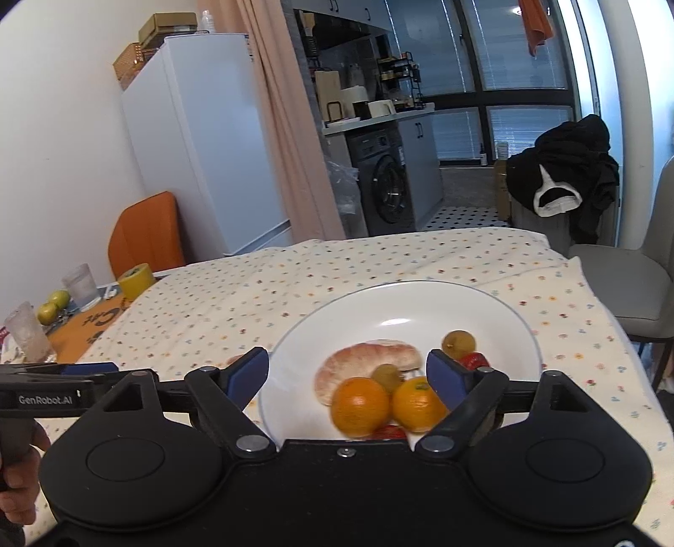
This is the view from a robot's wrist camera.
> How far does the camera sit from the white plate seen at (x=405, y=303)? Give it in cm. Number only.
29.1
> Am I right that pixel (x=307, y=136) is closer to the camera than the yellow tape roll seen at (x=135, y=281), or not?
No.
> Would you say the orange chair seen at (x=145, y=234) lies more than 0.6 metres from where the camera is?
Yes.
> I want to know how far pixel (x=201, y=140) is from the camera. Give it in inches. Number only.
36.2
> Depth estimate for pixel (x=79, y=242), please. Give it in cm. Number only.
98.7
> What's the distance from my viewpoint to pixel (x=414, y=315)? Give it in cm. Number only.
28.4
